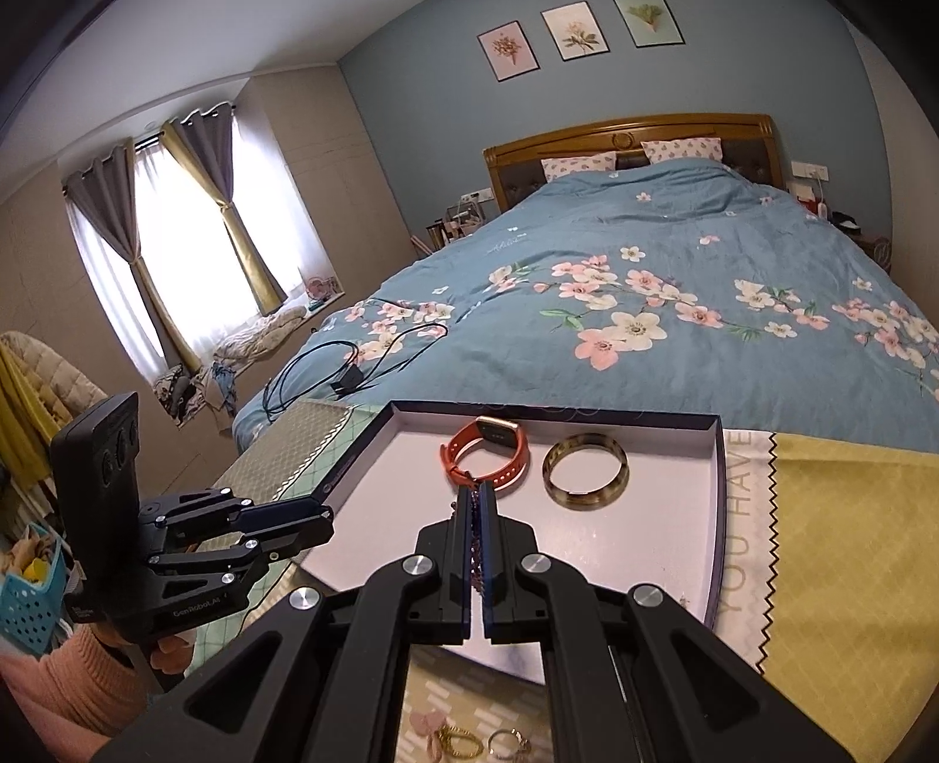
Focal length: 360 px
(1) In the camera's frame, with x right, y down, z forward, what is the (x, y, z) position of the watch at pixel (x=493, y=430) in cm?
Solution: (1.8, 1.9, 29.0)
